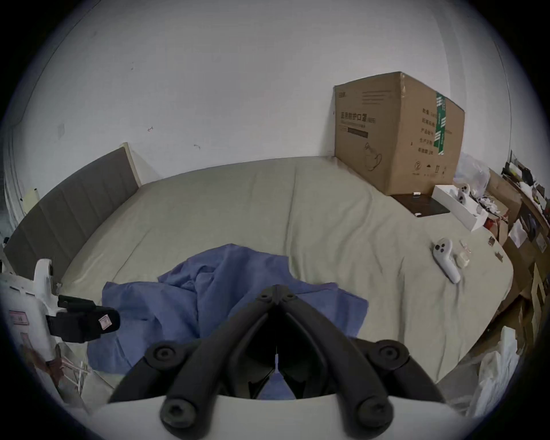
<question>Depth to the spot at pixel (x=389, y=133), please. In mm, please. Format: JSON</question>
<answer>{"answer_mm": 460}</answer>
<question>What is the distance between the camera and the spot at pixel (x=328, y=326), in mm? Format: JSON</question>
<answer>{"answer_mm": 62}</answer>
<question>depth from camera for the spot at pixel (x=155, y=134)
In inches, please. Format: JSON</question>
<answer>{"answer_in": 32.3}</answer>
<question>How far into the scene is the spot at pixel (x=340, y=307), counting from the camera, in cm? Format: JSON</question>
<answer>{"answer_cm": 21.5}</answer>
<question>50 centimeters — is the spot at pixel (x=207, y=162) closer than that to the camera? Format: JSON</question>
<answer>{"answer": false}</answer>
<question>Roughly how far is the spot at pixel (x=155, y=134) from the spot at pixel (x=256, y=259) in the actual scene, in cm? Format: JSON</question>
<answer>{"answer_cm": 114.6}</answer>
